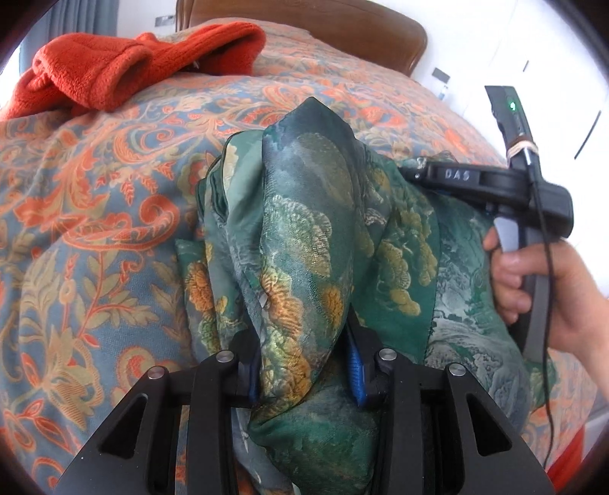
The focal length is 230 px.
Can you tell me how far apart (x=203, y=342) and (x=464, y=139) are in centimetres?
67.7

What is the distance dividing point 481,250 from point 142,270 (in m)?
0.225

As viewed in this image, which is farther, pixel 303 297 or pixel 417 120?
pixel 417 120

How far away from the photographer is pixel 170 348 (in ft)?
0.296

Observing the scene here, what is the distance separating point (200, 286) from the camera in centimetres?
11.1

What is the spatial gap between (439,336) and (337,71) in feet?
2.514

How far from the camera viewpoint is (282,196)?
82 mm

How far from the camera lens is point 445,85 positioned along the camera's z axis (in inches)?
53.91

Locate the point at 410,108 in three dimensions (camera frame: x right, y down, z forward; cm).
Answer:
(24.5, -32.5, 41.9)

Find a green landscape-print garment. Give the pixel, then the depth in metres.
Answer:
(304, 213), 0.081 metres

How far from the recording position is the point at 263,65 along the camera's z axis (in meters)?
0.420

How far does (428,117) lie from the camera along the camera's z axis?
422 millimetres

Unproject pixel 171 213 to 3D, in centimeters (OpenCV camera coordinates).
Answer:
(-8.2, -2.5, 13.0)

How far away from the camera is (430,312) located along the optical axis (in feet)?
0.385

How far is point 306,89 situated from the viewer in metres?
0.291

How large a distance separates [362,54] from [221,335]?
182.3 cm

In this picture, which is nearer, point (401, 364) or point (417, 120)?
point (401, 364)

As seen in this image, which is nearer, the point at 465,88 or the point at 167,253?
the point at 167,253

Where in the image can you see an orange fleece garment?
(113, 64)
